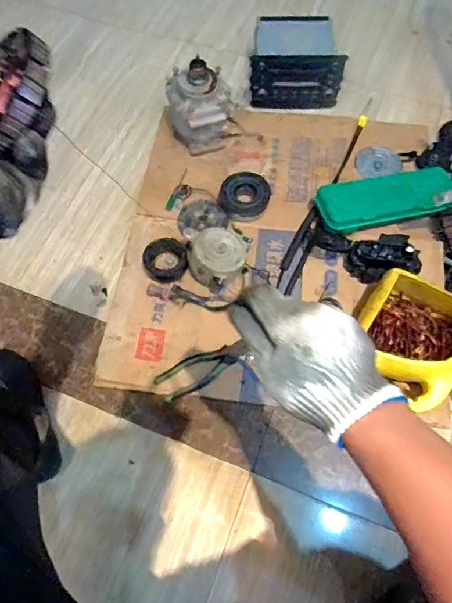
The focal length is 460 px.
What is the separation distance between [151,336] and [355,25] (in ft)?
3.453

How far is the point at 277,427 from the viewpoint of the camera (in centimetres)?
78.8

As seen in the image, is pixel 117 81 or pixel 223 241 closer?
pixel 223 241

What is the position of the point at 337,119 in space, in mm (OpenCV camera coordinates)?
(262, -428, 1076)

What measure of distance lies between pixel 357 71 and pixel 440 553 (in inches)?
47.19

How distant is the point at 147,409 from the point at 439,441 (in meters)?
0.583

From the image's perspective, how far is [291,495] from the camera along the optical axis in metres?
0.749

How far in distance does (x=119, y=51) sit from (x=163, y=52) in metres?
0.131

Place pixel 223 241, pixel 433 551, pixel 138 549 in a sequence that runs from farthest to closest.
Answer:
pixel 223 241
pixel 138 549
pixel 433 551

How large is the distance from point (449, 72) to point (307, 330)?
3.811ft

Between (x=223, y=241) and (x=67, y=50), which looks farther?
(x=67, y=50)

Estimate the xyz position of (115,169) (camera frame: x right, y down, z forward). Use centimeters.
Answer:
(-25.5, -30.4, 104.9)

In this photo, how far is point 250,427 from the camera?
0.788 metres

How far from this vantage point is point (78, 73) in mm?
1219

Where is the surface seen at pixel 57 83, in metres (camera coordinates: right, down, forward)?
(-0.436, -0.563, 1.178)

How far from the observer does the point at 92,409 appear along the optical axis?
0.811m

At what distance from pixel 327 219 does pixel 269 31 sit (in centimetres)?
52.2

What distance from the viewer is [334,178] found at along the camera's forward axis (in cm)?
101.0

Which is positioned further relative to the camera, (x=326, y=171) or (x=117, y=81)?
(x=117, y=81)

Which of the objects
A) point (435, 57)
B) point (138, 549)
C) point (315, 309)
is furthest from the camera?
point (435, 57)

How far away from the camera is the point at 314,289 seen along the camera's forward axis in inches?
34.62

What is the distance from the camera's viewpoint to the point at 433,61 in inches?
46.88

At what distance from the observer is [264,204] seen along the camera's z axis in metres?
0.959
